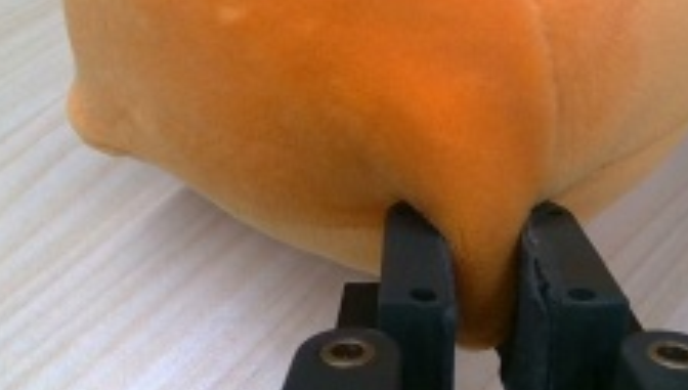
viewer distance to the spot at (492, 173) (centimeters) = 7.9
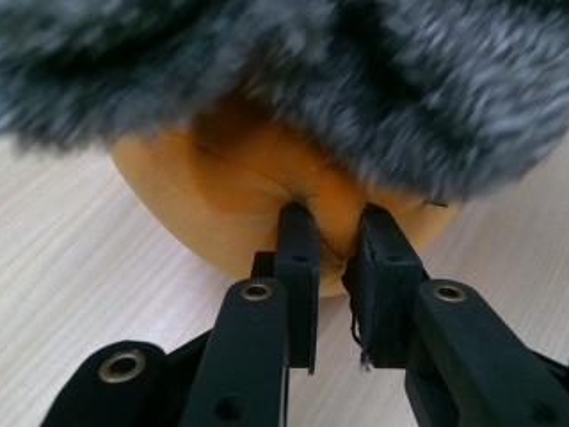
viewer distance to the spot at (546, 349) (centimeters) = 15.8
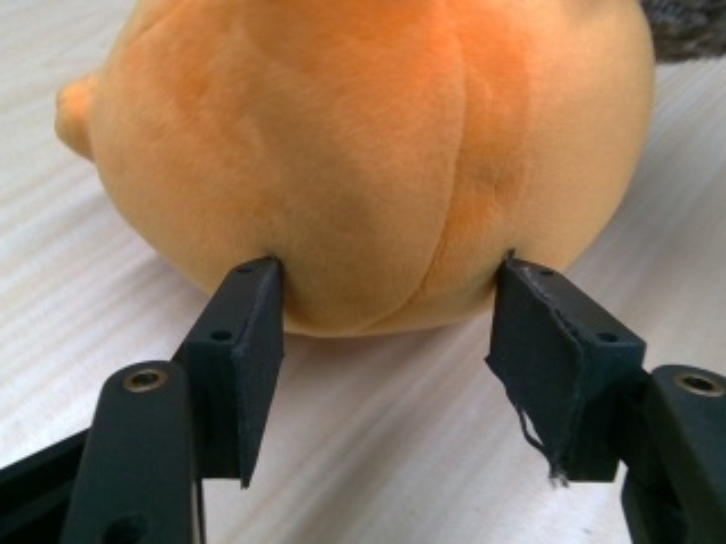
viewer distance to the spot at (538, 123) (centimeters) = 8.9
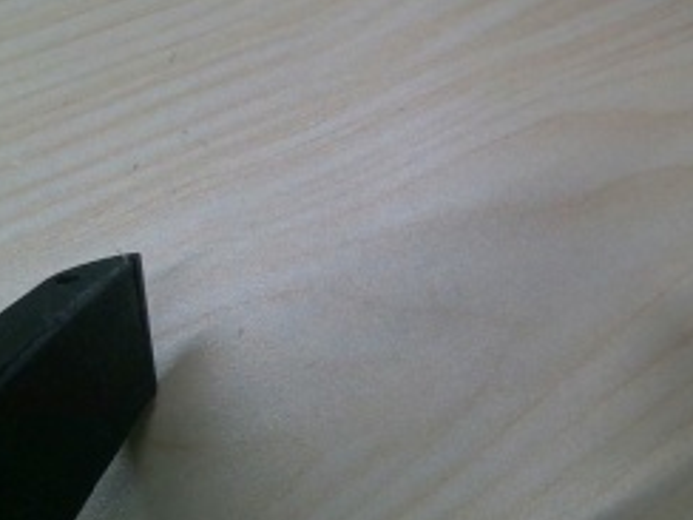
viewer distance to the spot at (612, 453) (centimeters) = 9.2
